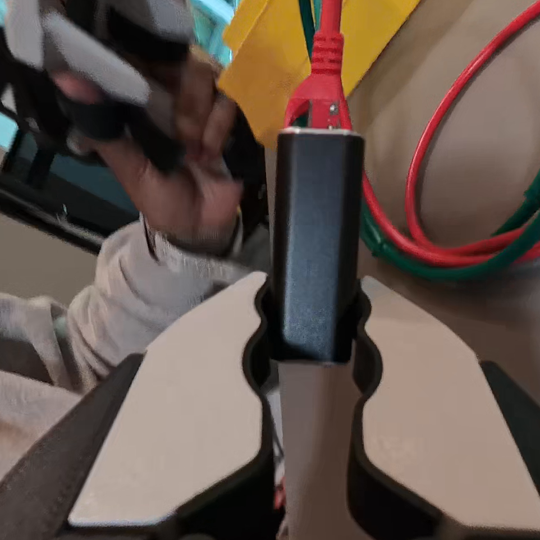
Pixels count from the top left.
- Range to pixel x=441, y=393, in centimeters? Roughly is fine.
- About 8 cm.
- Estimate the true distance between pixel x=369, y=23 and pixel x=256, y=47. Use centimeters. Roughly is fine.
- That's roughly 10 cm.
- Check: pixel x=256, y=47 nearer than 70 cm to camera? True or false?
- true
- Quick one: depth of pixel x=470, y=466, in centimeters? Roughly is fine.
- It's about 7 cm away.
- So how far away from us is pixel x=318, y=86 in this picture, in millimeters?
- Estimated at 114 mm.
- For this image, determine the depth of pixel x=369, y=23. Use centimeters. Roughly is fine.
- About 38 cm.
